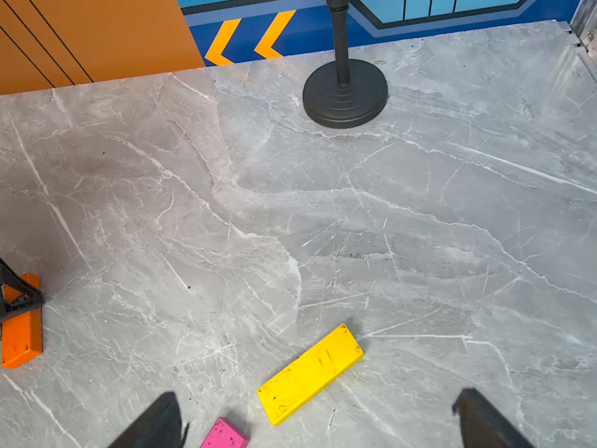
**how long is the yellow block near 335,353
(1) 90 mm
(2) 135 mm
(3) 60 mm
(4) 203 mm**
1

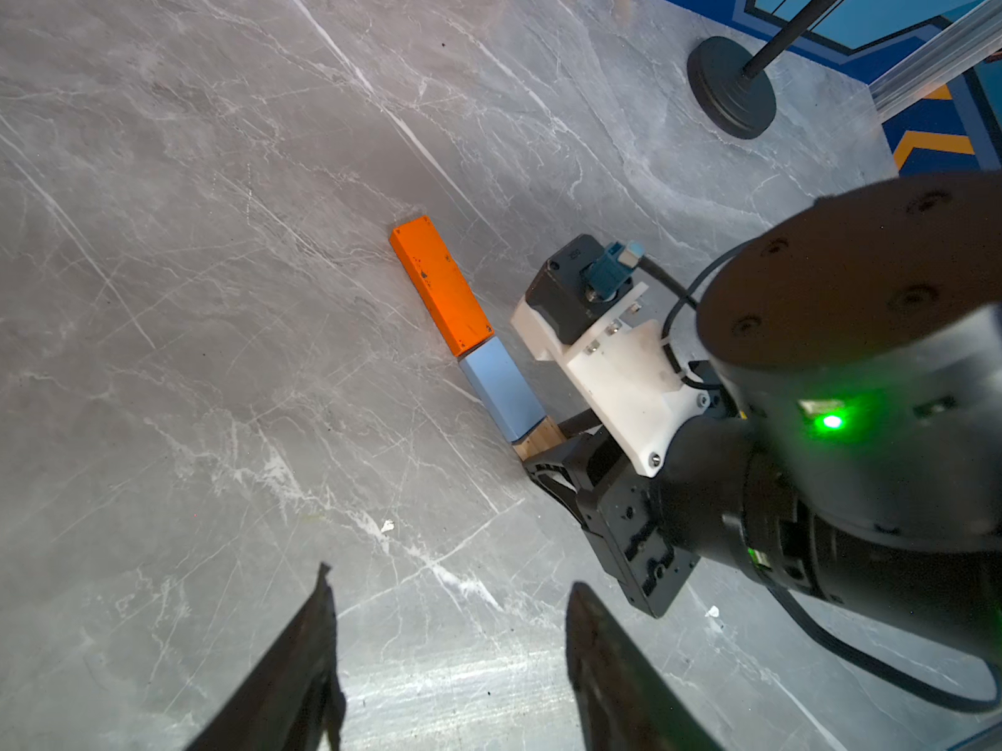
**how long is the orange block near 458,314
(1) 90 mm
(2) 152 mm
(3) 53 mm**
1

